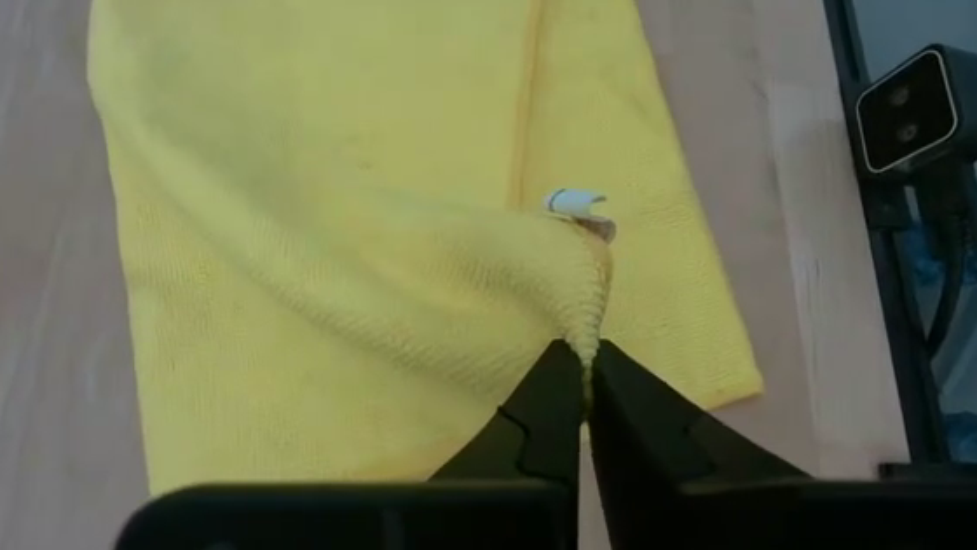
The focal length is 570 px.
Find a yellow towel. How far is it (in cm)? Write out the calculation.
Location: (358, 98)
Edge pixels: (120, 235), (680, 153)
Size in the image = √((680 - 120)² + (235 - 153)²) = 566 px
Physical size ≈ 21.7 cm
Depth = focal length · physical size / size in the image = 570 · 21.7 / 566 = 21.9 cm
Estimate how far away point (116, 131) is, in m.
0.20
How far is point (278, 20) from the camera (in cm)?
22.7
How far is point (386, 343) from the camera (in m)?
0.18
